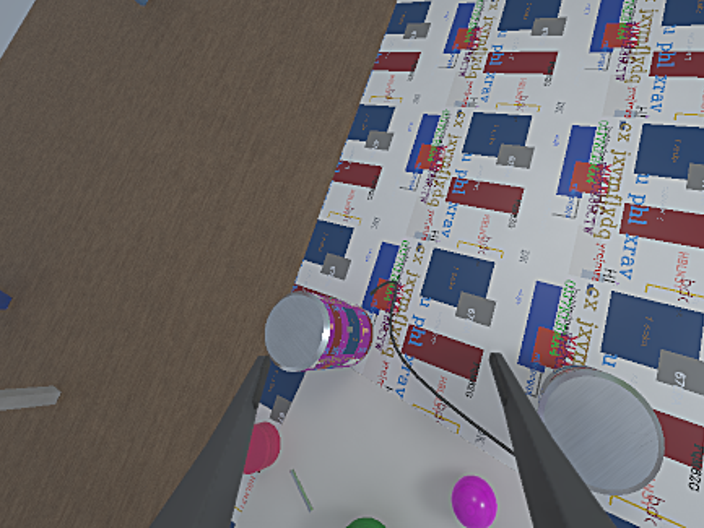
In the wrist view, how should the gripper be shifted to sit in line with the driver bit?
8.6 centimetres to the left; 35.3 centimetres down.

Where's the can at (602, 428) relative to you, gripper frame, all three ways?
14.6 centimetres to the right; 13.1 centimetres down; 4.8 centimetres forward.

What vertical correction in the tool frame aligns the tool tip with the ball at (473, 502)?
25.8 centimetres down.

